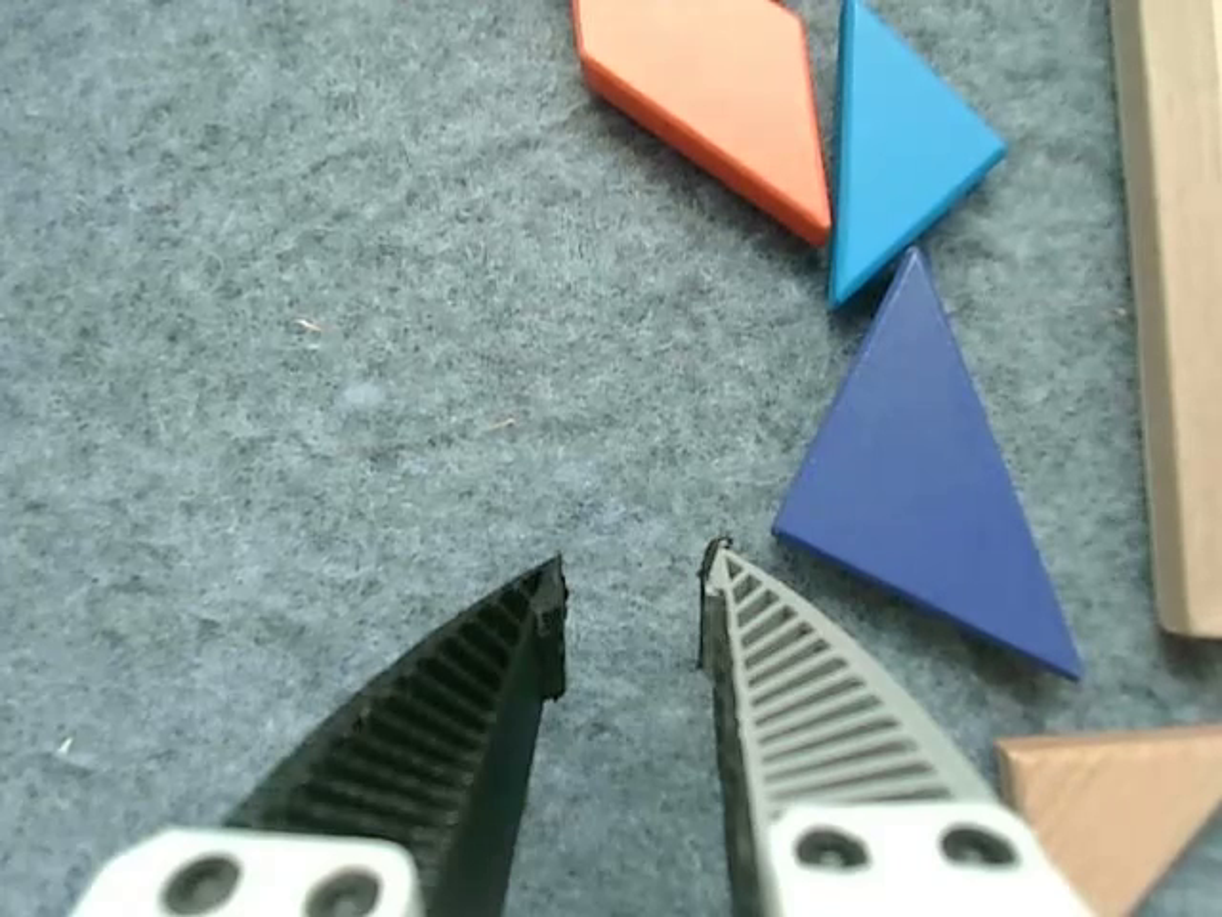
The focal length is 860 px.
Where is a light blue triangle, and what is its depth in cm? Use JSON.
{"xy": [919, 148], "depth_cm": 12.8}
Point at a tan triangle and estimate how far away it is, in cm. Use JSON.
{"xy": [1114, 803], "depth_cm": 11.7}
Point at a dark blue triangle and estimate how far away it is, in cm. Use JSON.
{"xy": [902, 495], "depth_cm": 12.4}
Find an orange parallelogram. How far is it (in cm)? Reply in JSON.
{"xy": [707, 71], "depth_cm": 13.3}
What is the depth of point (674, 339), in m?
0.141
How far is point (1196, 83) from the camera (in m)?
0.125
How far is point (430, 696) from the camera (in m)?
0.099
